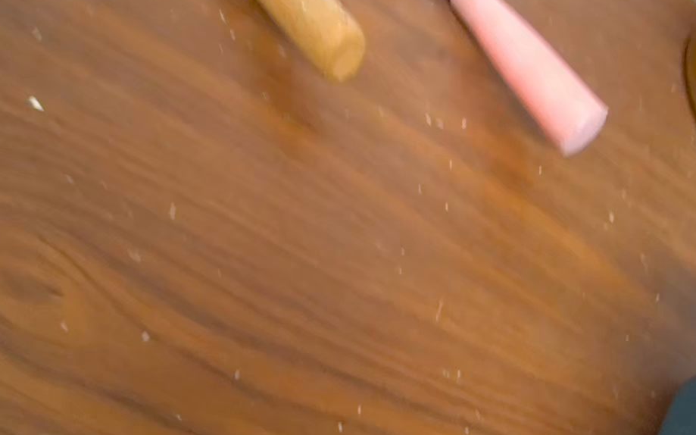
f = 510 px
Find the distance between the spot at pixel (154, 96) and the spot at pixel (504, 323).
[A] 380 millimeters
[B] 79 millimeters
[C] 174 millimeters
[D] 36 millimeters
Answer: [C] 174 millimeters
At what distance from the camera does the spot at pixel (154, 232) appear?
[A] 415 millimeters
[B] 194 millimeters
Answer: [B] 194 millimeters
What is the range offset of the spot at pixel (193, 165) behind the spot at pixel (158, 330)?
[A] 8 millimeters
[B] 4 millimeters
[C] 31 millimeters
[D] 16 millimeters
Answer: [C] 31 millimeters
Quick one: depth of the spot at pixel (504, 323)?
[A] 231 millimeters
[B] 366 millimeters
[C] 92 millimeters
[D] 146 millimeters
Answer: [A] 231 millimeters
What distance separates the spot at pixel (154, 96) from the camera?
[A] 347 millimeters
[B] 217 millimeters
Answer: [B] 217 millimeters
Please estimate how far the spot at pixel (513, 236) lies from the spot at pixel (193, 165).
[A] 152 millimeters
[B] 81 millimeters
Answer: [A] 152 millimeters
